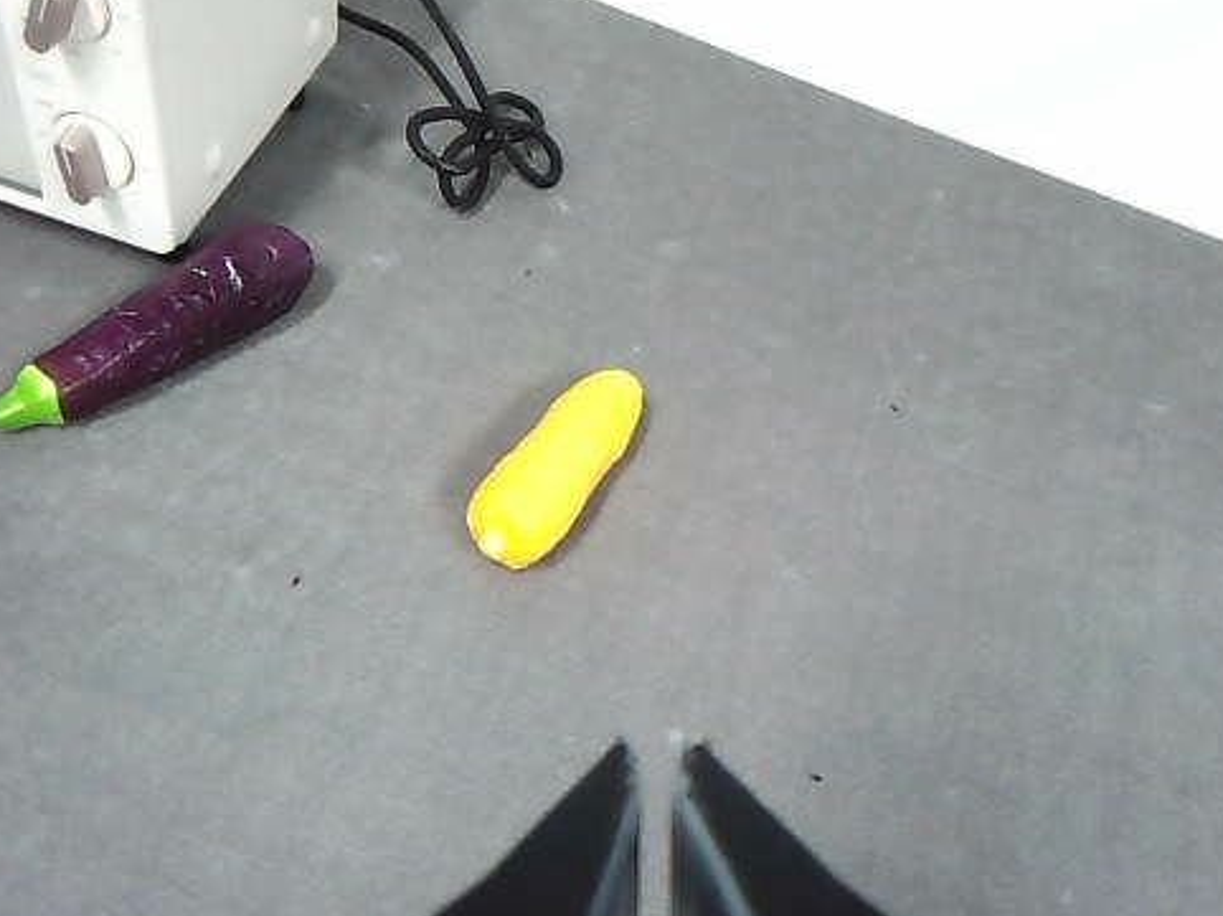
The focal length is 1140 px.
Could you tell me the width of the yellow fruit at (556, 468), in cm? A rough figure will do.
~4 centimetres

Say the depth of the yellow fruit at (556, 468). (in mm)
~521 millimetres

